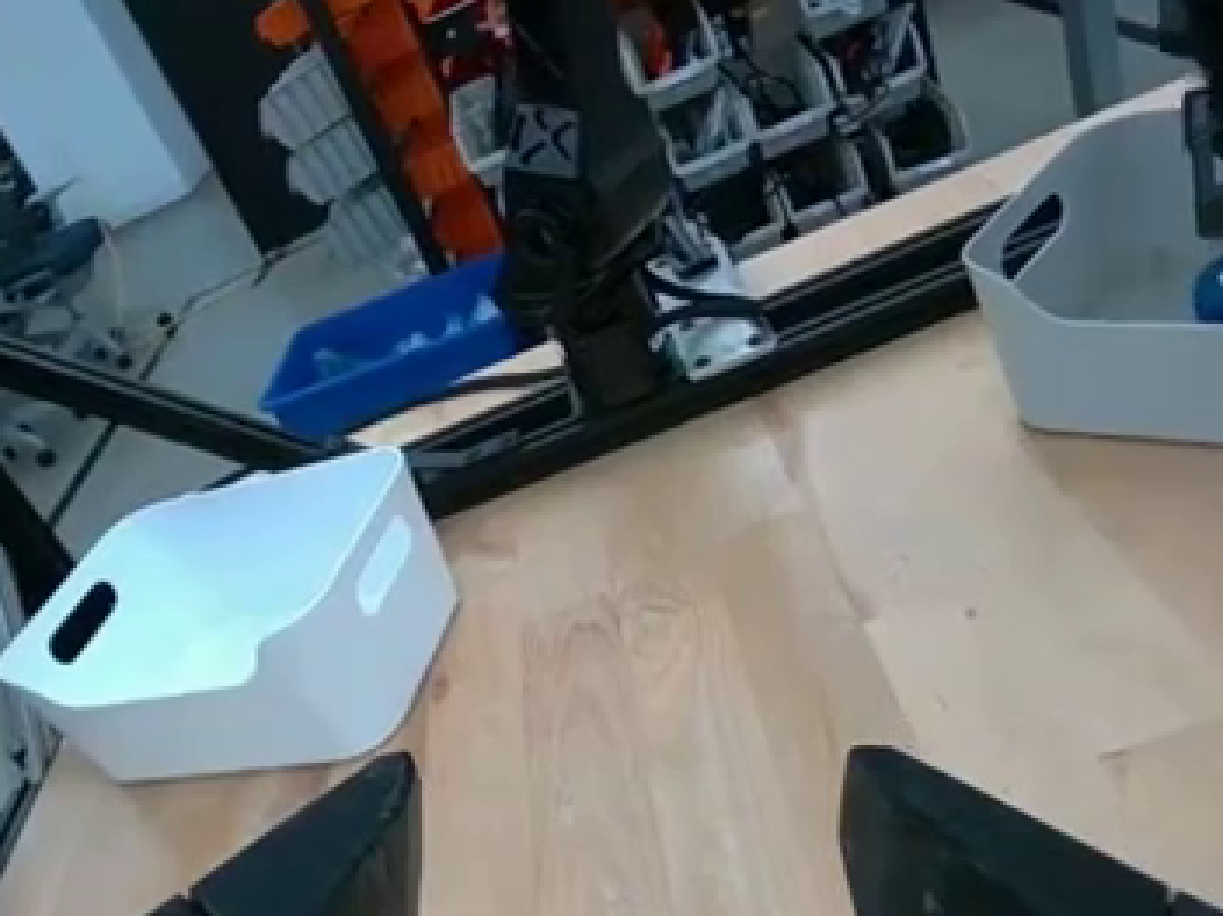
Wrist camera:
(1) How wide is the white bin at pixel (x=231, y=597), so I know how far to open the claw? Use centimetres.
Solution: 20.9 cm
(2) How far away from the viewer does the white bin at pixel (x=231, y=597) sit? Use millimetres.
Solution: 610 mm
